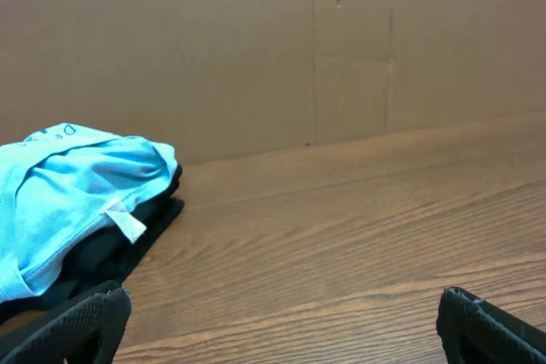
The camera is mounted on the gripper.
How deep is the dark garment at (104, 257) relative to the fingertips, in the gripper's pointing direction?
188 millimetres
Should you shift left or right to be lined up with the dark garment at (104, 257)?
left
